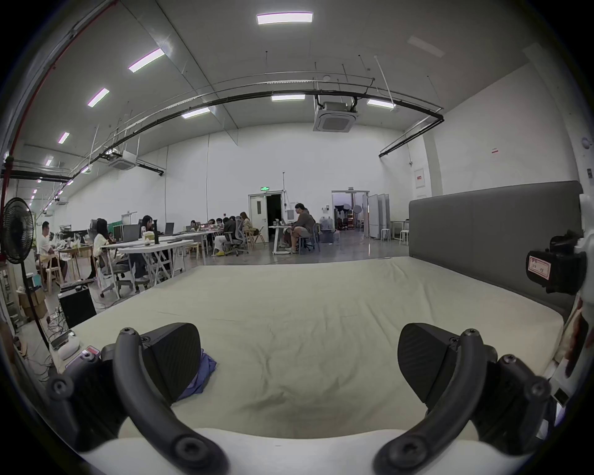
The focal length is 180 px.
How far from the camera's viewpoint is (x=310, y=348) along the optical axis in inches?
17.31

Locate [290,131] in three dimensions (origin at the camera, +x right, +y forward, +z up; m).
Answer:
(-0.305, 6.842, 4.669)

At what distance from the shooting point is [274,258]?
4.11 meters

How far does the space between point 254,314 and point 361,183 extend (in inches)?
303.58

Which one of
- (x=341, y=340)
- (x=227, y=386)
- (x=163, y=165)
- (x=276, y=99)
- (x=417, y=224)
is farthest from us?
(x=163, y=165)

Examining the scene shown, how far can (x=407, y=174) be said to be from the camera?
7.18m

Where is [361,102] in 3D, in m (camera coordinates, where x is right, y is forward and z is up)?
(2.428, 5.101, 5.128)

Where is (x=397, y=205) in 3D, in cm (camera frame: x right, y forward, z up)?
(470.6, 733.4, 153.5)

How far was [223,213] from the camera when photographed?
23.258 feet

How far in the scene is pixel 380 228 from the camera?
645.6cm

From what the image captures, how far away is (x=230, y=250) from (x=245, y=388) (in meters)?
4.98

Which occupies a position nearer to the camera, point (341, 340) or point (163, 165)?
point (341, 340)

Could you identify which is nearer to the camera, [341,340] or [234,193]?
[341,340]

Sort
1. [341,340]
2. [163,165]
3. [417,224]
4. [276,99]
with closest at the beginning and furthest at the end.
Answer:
[341,340]
[417,224]
[276,99]
[163,165]

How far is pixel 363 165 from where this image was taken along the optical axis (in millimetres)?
7125

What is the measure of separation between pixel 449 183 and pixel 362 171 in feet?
13.11

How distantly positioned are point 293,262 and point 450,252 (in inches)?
122.13

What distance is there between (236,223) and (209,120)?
4898mm

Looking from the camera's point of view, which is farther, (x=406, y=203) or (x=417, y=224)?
(x=406, y=203)

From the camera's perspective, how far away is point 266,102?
516.9 cm

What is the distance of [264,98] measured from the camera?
16.017 feet

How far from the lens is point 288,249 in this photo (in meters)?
4.83

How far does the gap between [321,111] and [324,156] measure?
3.84 metres
